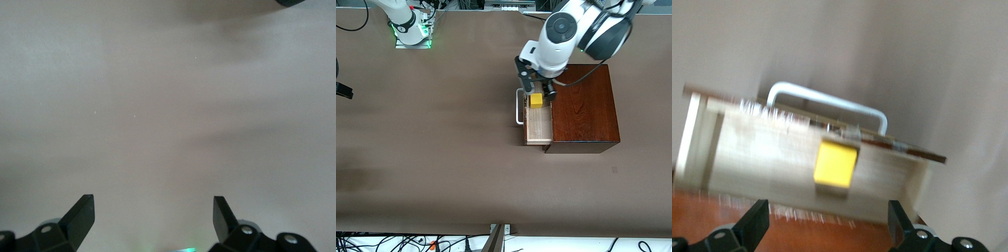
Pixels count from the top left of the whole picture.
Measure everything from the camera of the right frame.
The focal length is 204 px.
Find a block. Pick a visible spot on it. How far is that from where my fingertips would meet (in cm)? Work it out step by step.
Where the fingertips would meet: at (828, 205), depth ~ 16.4 cm
Block: at (836, 165), depth ~ 27.3 cm
Forward = object depth - fingertip depth = 27.3 - 16.4 = 10.9 cm
Right of the fingertips ~ 0.3 cm
Down from the fingertips ~ -1.2 cm
Straight-line distance = sqrt(forward**2 + right**2 + down**2) = sqrt(10.9**2 + 0.3**2 + (-1.2)**2) = 11.0 cm
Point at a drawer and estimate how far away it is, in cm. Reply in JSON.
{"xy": [761, 152], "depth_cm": 30.4}
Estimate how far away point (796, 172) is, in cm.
31.3
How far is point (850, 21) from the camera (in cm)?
40.5
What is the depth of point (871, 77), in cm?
42.5
